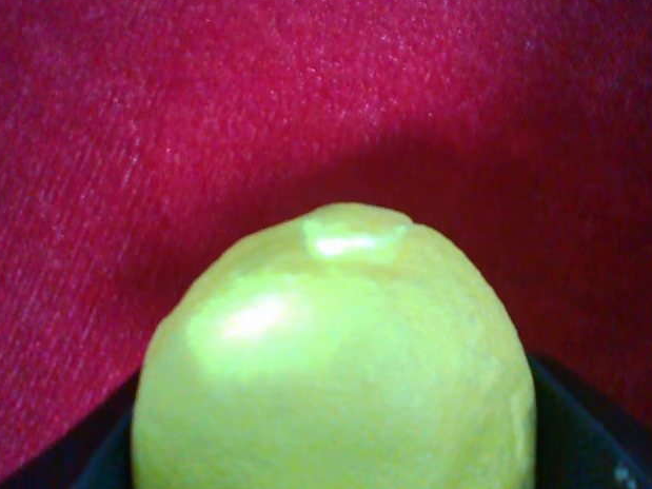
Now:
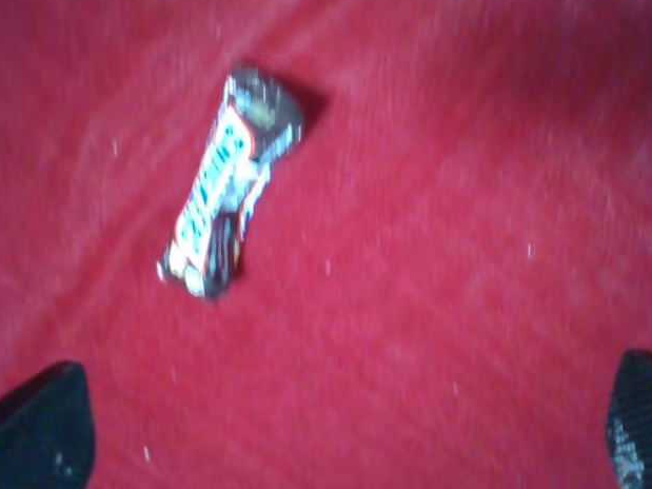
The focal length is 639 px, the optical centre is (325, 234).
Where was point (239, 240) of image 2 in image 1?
out of view
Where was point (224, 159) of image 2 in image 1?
out of view
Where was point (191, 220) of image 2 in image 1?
out of view
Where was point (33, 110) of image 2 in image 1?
out of view
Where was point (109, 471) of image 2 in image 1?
out of view
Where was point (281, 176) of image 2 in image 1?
out of view
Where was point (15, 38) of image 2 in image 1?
out of view
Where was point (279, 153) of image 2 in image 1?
out of view
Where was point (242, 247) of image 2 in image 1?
out of view
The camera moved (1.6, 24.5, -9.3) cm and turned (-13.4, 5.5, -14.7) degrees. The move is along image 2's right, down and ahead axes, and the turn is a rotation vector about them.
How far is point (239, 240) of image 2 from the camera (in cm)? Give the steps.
Match in image 1: out of view, so can't triangulate
Depth by eye ≈ 32.3 cm
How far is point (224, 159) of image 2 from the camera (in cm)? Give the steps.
Match in image 1: out of view, so can't triangulate
Depth by eye ≈ 29.0 cm
